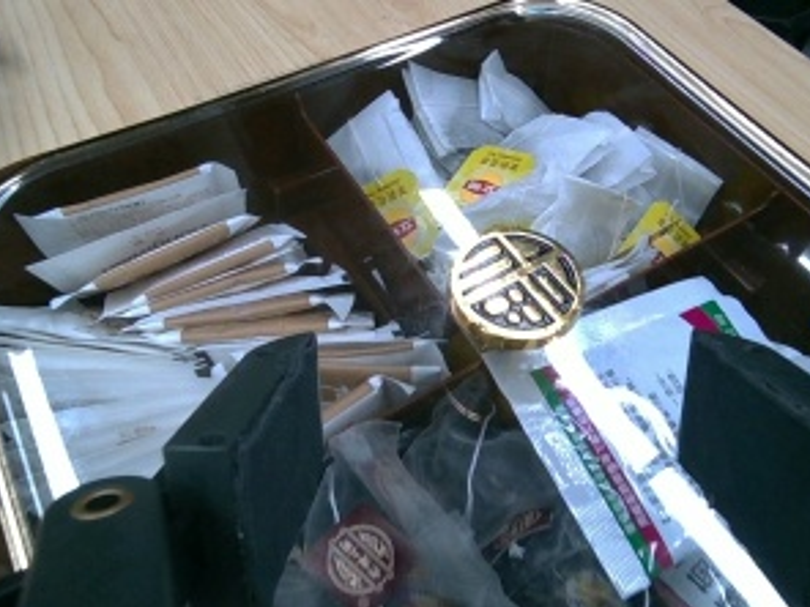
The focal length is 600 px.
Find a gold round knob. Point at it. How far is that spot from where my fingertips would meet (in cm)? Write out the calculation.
Where the fingertips would meet: at (497, 362), depth ~ 11.2 cm
Gold round knob: at (515, 288), depth ~ 16.2 cm
Ahead = object depth - fingertip depth = 16.2 - 11.2 = 5.0 cm
Right of the fingertips ~ 0.9 cm
Down from the fingertips ~ -1.7 cm
Distance = sqrt(ahead**2 + right**2 + down**2) = sqrt(5.0**2 + 0.9**2 + (-1.7)**2) = 5.4 cm
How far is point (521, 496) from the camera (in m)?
0.14
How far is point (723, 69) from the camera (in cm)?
33.9
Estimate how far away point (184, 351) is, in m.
0.16
